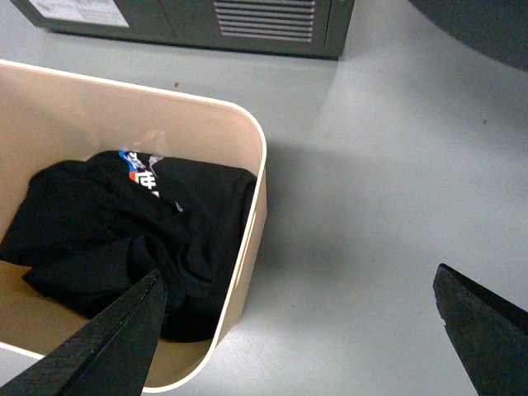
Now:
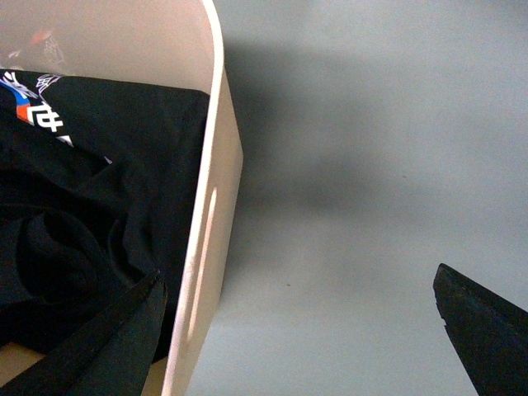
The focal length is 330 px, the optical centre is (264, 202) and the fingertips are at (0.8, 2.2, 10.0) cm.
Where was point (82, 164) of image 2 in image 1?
[165, 209]
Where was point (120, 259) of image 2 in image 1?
[185, 267]
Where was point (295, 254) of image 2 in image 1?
[298, 285]
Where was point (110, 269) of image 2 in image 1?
[179, 272]
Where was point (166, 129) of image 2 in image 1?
[223, 190]
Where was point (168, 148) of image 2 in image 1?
[223, 202]
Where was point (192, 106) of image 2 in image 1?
[240, 177]
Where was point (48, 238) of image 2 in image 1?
[144, 249]
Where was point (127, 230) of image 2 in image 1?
[190, 250]
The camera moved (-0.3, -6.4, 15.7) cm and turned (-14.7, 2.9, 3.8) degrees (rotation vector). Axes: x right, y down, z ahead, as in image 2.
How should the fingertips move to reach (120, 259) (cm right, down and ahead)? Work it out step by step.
Match in image 1: (185, 267)
Lens distortion: small
Without the rotation = (185, 267) rotated by (14.7, -2.9, -3.8) degrees = (170, 187)
Shift in y = 187 - 259 = -72 px
Pixels from centre = 187 - 202 = -15 px
Depth = (focal length × move down - pixels from centre × move ahead) / shift = (330 × (-6.4) - (-15) × 15.7) / (-72) = (-2112 - (-235.5)) / (-72) = -1876.5 / (-72) = 26.1 cm
Right of the camera ≈ -11.5 cm
Down from the camera ≈ 4.6 cm
From the fingertips = (right, down, depth) - fingertips = (-11.5, 4.6, 26.1) - (0.8, 2.2, 10.0) = (-12.3, 2.4, 16.1) cm
Between the fingers? no
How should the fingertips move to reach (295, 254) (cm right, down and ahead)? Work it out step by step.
Match in image 1: (298, 285)
Lens distortion: small
Without the rotation = (298, 285) rotated by (14.7, -2.9, -3.8) degrees = (283, 197)
Shift in y = 197 - 254 = -57 px
Pixels from centre = 197 - 202 = -5 px
Depth = (focal length × move down - pixels from centre × move ahead) / shift = (330 × (-6.4) - (-5) × 15.7) / (-57) = (-2112 - (-78.5)) / (-57) = -2033.5 / (-57) = 35.7 cm
Right of the camera = (x - centre x) × depth / focal length = (295 - 264) × 35.7 / 330 = 3.4 cm
Down from the camera = (y - centre y) × depth / focal length = (254 - 202) × 35.7 / 330 = 5.6 cm
From the fingertips = (right, down, depth) - fingertips = (3.4, 5.6, 35.7) - (0.8, 2.2, 10.0) = (2.6, 3.4, 25.7) cm
Between the fingers? no
